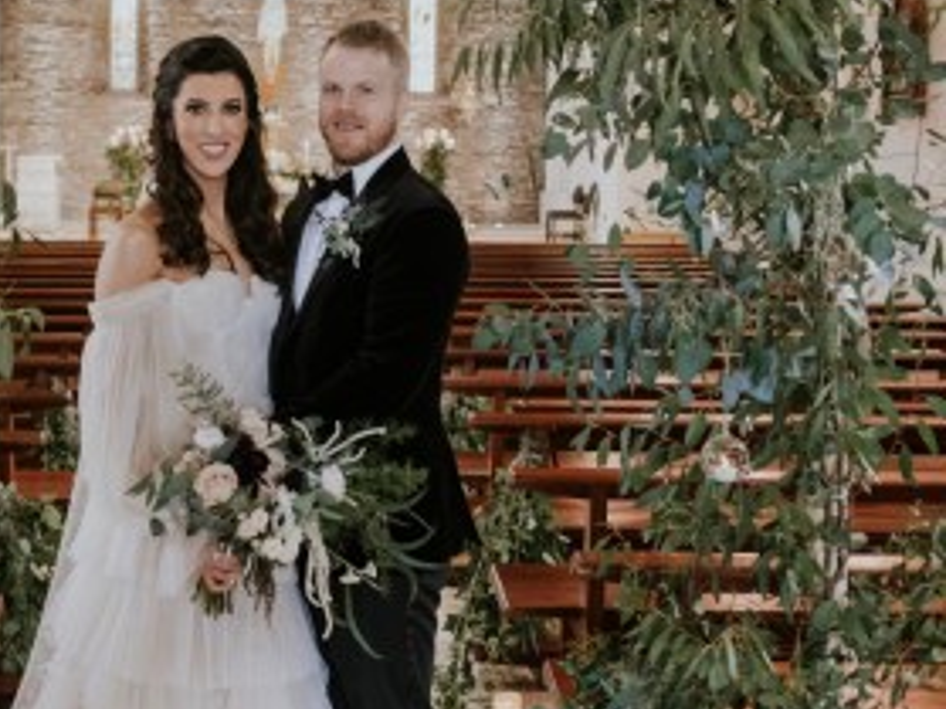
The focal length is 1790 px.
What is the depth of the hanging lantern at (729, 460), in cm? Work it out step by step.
Endpoints: (726, 425), (726, 487)
Actual size ~ 9.7 cm
Size in the image = 487 - 425 = 62 px
Depth = focal length * actual size / size in the image = 1790 * 9.7 / 62 = 280.0 cm
